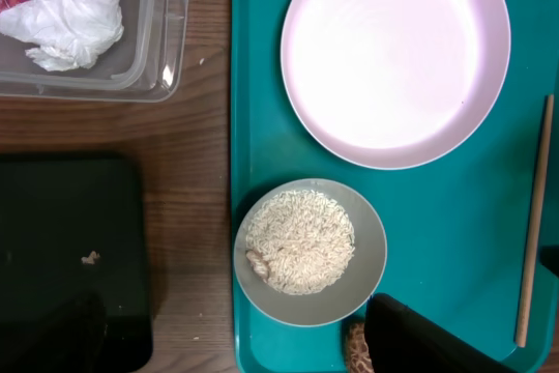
If the camera panned right, would the pale pink plate located at (395, 63)'s distance from the centre of the view grow?
Answer:
no
Measuring x from the photo's centre, increasing to the left, is the teal tray located at (450, 203)'s horizontal error positive or negative?
Answer:
negative
